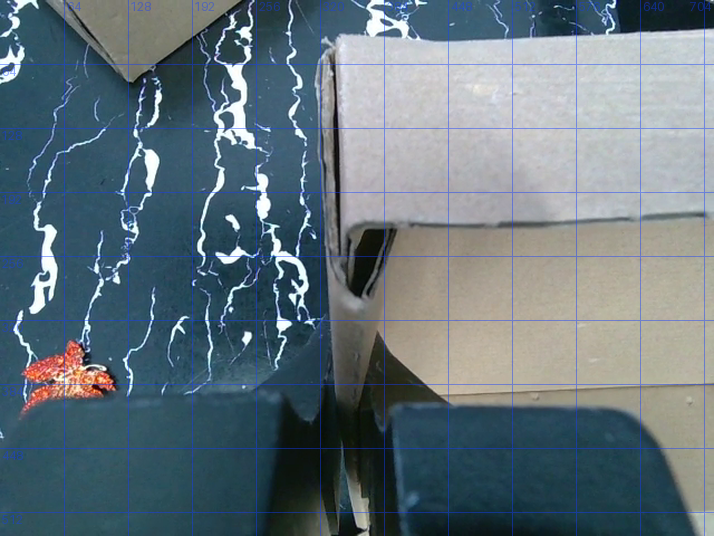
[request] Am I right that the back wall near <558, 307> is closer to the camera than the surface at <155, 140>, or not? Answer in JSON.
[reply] {"result": true}
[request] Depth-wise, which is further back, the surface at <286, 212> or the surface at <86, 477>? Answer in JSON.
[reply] {"result": "surface at <286, 212>"}
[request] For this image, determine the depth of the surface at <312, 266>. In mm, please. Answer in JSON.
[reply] {"result_mm": 246}
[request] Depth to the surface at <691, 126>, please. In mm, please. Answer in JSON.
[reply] {"result_mm": 67}
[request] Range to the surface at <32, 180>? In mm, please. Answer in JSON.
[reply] {"result_mm": 262}
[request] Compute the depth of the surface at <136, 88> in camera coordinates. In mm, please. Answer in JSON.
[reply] {"result_mm": 276}
